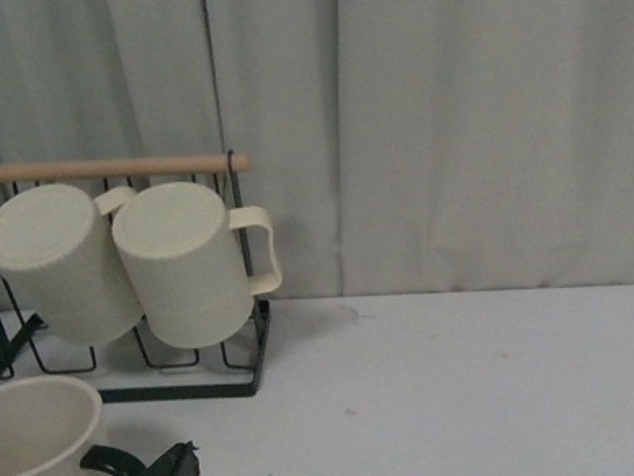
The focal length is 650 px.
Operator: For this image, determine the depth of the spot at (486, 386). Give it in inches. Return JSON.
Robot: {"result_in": 20.0}
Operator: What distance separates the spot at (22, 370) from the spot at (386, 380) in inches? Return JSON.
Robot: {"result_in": 11.9}
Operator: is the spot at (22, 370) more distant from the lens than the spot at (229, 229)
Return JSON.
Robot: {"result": true}
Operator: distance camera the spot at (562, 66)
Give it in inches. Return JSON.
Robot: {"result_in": 20.2}
